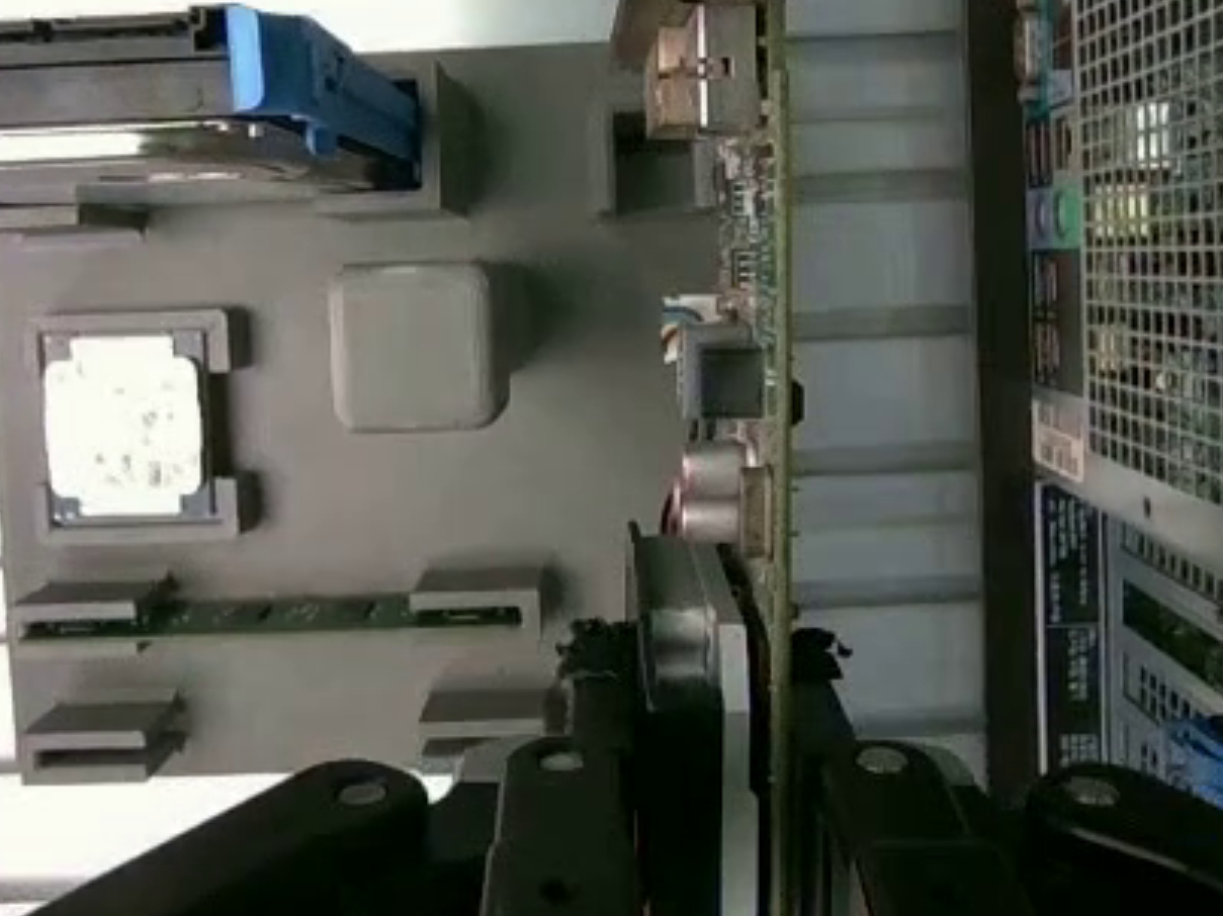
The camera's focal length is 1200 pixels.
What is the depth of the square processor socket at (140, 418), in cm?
33.8
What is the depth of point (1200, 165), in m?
0.23
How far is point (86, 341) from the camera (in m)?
0.33
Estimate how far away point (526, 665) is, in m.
0.35
